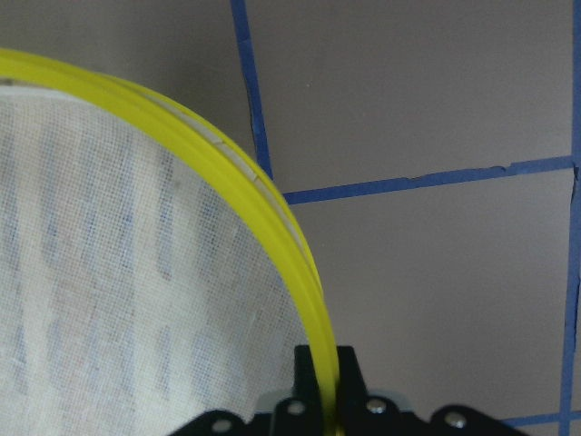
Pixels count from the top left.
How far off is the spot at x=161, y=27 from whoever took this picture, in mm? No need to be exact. about 299 millimeters
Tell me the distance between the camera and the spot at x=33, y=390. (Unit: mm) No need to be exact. about 180 millimeters
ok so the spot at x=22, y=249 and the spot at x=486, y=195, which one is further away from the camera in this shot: the spot at x=486, y=195
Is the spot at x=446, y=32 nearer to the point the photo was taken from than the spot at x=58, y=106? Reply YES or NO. NO
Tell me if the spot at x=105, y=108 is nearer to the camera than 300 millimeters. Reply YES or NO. YES
